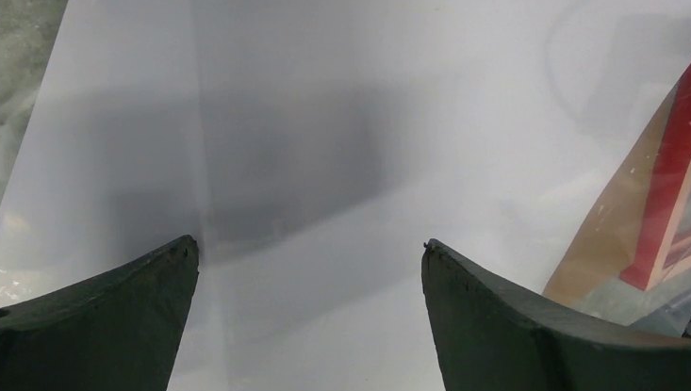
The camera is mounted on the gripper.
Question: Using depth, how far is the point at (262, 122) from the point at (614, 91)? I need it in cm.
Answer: 22.0

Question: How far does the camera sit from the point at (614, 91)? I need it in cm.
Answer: 24.9

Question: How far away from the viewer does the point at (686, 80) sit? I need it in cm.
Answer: 28.4

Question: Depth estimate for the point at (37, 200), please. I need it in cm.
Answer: 12.0

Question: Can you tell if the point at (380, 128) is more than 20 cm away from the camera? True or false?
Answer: false

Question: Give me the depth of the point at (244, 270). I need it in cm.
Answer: 16.5

